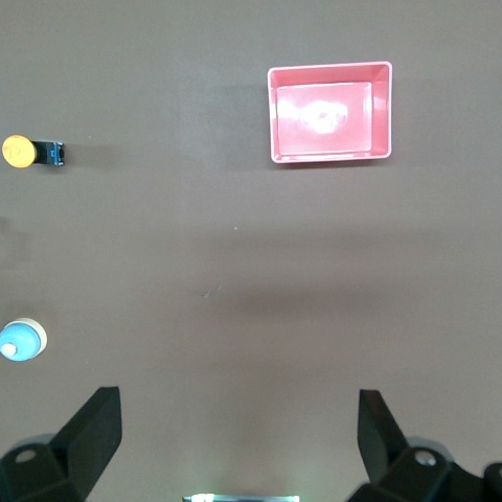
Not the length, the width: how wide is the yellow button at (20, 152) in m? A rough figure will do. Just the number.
0.04

